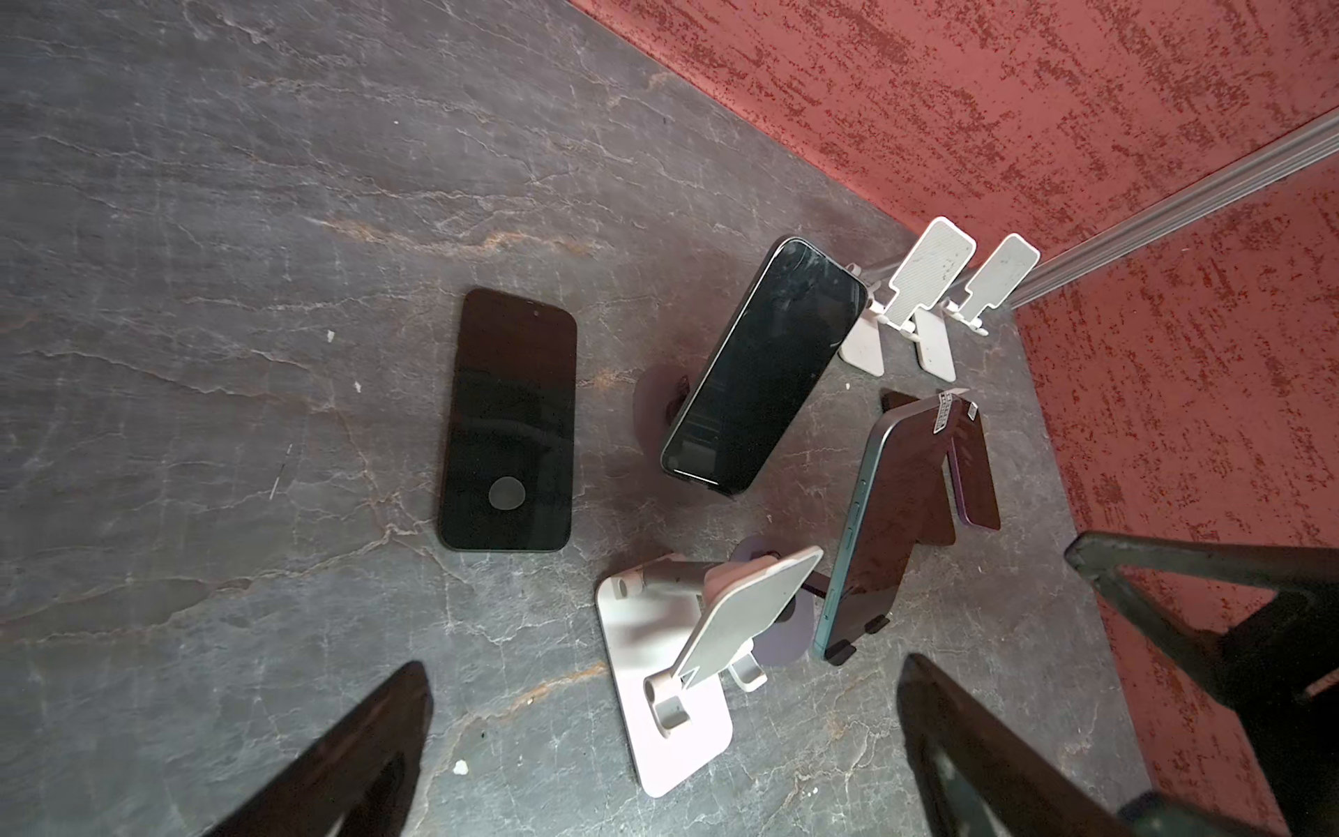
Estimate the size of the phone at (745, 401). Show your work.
Physical size ≈ 14.4 cm
Opposite edges: (698, 482), (830, 258)
Size in pixels = √((830 − 698)² + (482 − 258)²) = 260 px
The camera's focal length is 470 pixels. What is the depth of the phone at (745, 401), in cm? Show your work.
Depth = focal length × physical size ÷ size in pixels = 470 × 14.4 ÷ 260 = 26.0 cm
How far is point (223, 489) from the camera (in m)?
0.208
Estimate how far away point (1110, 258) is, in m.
0.723
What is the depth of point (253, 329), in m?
0.232
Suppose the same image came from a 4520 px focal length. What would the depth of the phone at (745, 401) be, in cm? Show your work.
Depth = focal length × physical size ÷ size in pixels = 4520 × 14.4 ÷ 260 = 250.3 cm
